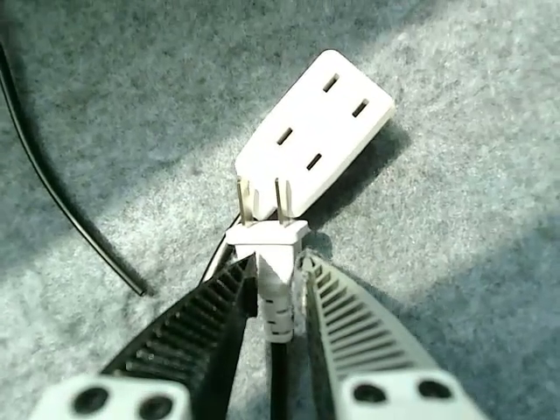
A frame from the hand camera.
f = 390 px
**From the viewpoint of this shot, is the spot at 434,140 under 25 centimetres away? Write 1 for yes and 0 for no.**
1

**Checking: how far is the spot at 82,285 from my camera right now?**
Around 13.7 centimetres

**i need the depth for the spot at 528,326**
Around 13.6 centimetres

